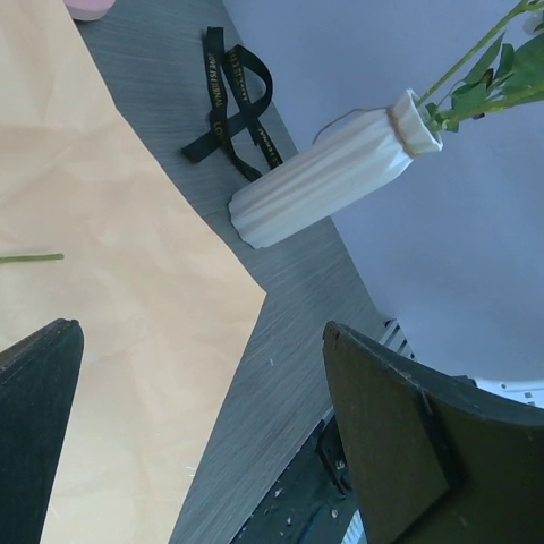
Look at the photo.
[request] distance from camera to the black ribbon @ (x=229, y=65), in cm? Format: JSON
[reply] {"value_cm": 70.2}
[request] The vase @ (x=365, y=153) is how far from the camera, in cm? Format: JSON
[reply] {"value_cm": 44.8}
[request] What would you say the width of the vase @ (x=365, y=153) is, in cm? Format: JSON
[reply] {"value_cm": 7.6}
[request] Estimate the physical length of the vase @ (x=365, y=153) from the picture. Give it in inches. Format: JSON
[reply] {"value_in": 9.4}
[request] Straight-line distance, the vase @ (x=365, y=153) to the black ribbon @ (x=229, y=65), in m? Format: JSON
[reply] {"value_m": 0.353}
